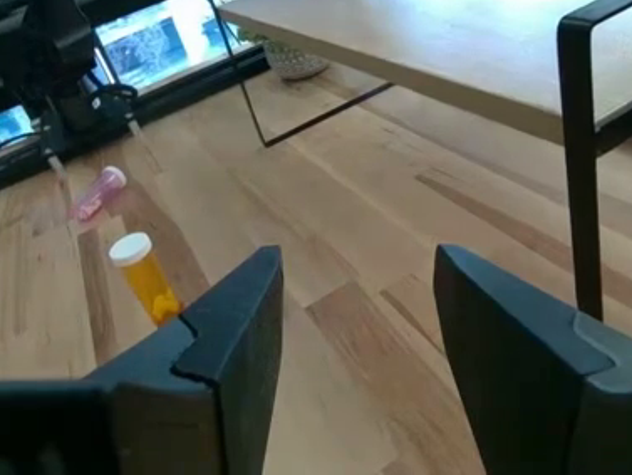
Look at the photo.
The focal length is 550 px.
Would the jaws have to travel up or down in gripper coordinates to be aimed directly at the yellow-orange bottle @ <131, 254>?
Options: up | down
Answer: down
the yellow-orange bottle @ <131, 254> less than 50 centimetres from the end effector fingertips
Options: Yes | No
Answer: Yes
